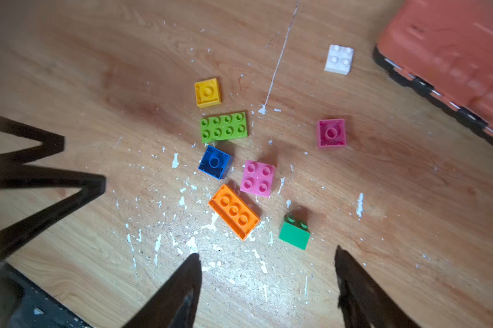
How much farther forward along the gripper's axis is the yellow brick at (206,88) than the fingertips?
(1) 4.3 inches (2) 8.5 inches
(2)
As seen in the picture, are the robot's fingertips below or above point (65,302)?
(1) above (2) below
(1)
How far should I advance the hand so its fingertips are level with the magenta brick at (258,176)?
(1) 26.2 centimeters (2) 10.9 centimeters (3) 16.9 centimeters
(2)
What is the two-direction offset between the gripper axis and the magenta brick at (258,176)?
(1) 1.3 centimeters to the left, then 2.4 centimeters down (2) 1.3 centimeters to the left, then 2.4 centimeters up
(1)
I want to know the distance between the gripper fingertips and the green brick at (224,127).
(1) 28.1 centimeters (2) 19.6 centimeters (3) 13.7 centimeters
(2)
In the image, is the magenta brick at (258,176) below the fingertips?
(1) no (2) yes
(1)
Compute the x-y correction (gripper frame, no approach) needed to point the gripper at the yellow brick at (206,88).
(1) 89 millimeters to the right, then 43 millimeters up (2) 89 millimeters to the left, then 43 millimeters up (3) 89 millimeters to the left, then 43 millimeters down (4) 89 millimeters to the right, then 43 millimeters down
(2)
